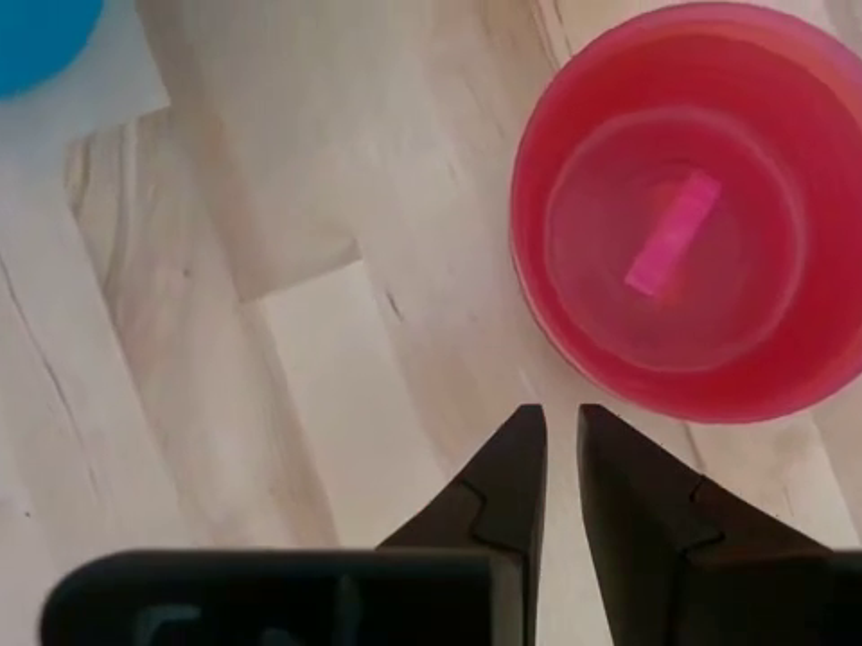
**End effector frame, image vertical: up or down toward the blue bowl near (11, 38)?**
Up.

